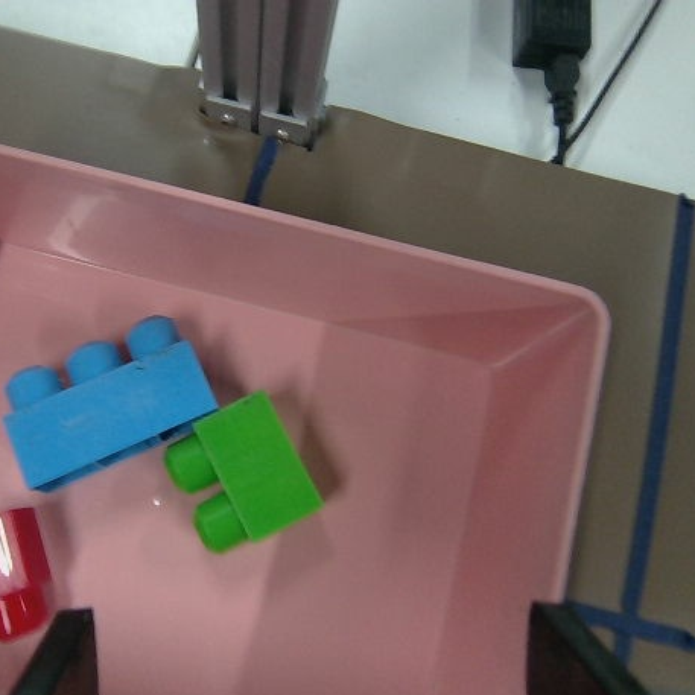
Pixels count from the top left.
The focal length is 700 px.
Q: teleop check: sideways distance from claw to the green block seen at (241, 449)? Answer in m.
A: 0.020 meters to the left, more or less.
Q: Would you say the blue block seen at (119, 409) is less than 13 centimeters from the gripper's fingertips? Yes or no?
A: no
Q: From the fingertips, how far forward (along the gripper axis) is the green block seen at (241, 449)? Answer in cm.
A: Estimated 17.2 centimeters.
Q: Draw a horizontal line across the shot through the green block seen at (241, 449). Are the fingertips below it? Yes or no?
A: Yes.
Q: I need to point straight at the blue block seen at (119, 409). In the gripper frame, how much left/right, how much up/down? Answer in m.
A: Go 0.077 meters to the left and 0.021 meters up.
